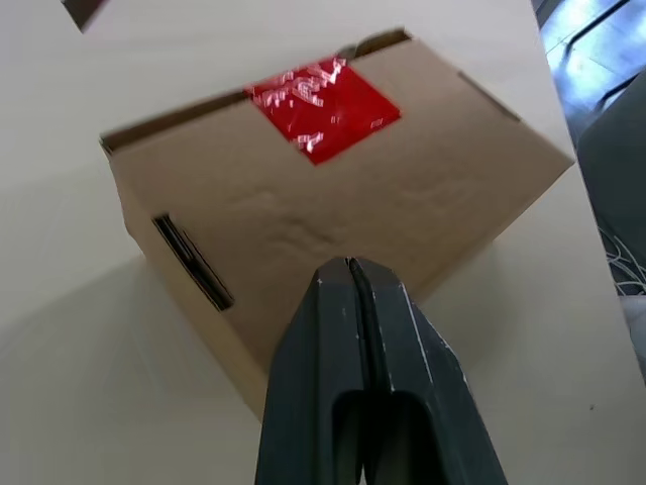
* **the point at (417, 47) camera range:** 0.17 m
* **true distance the point at (612, 291) to the point at (417, 47):** 0.15 m
* **depth at the point at (469, 87):** 0.16 m
* **the point at (612, 291) camera depth:** 0.19 m
* **the point at (220, 263) depth value:** 0.10 m
* **closer to camera (the point at (490, 280) vs the point at (178, 118)):** The point at (178, 118)
* **sensor-to-point at (325, 61) distance:** 0.15 m
* **the point at (178, 118) to the point at (490, 280) straight line:** 0.14 m
